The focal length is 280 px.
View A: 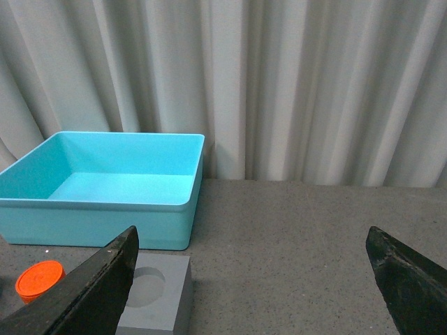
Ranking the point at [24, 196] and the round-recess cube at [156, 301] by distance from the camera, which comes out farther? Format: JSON {"result": "point at [24, 196]"}
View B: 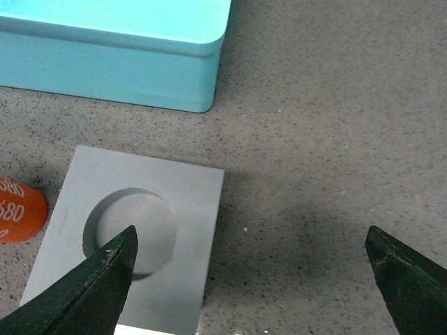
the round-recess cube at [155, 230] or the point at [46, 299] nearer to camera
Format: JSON {"result": "point at [46, 299]"}
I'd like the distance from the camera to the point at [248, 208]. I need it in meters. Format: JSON {"result_m": 0.234}
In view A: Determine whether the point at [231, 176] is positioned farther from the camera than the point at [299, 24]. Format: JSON {"result": true}
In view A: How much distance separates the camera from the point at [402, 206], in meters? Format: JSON {"result_m": 0.541}
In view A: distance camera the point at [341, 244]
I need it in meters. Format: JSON {"result_m": 0.454}
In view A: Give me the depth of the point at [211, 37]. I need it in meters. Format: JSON {"result_m": 0.494}
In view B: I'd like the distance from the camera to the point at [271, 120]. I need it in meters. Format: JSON {"result_m": 0.262}
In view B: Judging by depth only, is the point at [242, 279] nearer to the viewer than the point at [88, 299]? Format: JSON {"result": false}
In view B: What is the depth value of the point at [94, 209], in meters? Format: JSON {"result_m": 0.153}
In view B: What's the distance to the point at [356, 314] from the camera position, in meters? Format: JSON {"result_m": 0.212}
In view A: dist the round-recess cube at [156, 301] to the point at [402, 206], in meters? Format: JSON {"result_m": 0.498}
